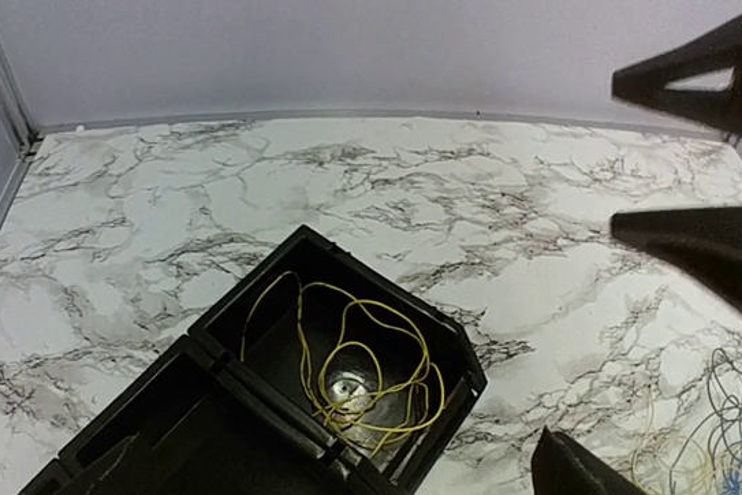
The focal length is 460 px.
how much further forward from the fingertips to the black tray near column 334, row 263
23.1 centimetres.
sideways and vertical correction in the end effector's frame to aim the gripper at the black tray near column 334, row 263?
0.6 centimetres left; 7.5 centimetres down.
